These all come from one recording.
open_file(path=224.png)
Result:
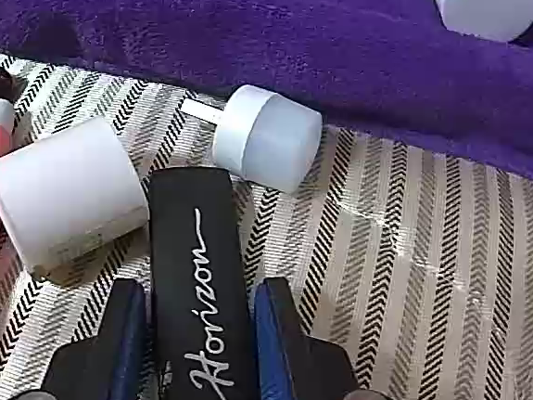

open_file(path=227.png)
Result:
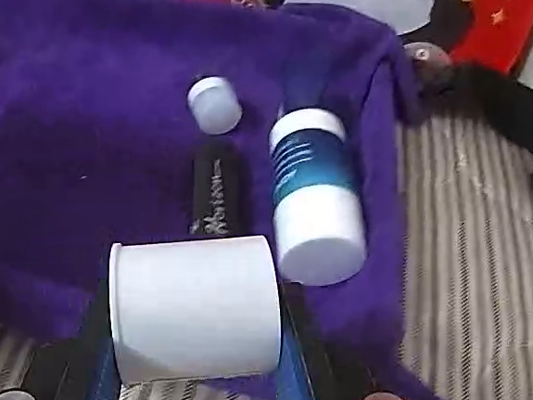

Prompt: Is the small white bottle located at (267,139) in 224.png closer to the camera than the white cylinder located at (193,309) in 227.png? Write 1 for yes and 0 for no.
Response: 0

